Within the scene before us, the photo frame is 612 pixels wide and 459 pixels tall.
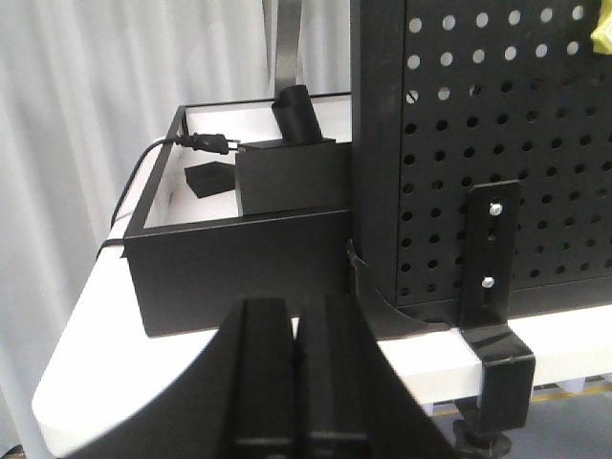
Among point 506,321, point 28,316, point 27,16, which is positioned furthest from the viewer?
point 28,316

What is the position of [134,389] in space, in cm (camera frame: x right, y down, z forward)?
(-8.8, 9.9, 25.9)

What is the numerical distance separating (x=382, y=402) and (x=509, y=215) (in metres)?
0.21

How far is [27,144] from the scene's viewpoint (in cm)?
90.0

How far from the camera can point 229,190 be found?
47.8cm

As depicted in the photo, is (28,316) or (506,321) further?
(28,316)

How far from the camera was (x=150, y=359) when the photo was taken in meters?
0.28

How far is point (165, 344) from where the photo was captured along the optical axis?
0.29m

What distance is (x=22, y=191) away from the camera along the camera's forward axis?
91.5cm

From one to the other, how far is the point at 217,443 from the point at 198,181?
0.42 meters

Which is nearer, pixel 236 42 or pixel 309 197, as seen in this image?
pixel 309 197

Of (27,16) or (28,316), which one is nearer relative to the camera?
(27,16)

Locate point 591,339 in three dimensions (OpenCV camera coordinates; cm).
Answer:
(17.2, 7.6, 27.3)

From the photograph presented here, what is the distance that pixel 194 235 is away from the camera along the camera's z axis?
0.891 feet

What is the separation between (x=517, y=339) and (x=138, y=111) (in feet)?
2.78

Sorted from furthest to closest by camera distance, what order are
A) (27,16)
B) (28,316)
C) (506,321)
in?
1. (28,316)
2. (27,16)
3. (506,321)

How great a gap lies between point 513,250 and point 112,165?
2.822ft

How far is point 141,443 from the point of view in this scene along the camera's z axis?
61mm

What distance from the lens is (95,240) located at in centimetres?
103.3

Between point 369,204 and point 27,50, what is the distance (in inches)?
33.85

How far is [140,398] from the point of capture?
0.26m

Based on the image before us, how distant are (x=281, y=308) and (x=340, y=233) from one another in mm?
181

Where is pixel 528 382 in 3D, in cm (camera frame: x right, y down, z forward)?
(13.1, 9.7, 26.4)
